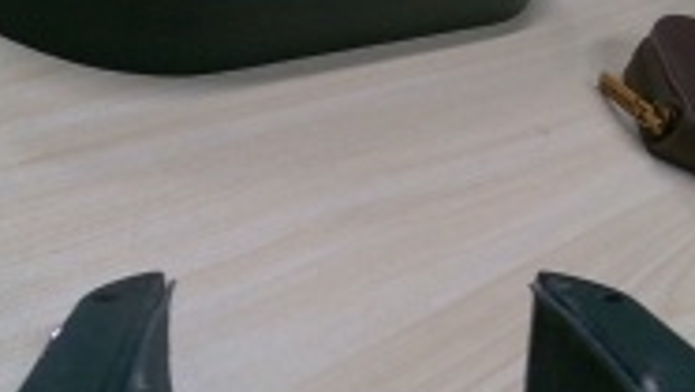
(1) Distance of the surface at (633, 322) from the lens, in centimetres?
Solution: About 9.0cm
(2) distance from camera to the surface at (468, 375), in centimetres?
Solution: About 21.5cm
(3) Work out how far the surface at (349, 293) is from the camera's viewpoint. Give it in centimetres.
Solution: About 21.6cm
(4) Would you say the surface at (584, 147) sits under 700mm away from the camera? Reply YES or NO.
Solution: YES
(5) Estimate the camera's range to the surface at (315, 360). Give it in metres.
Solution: About 0.196m
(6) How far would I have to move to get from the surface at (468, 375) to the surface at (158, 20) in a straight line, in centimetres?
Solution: About 12.8cm
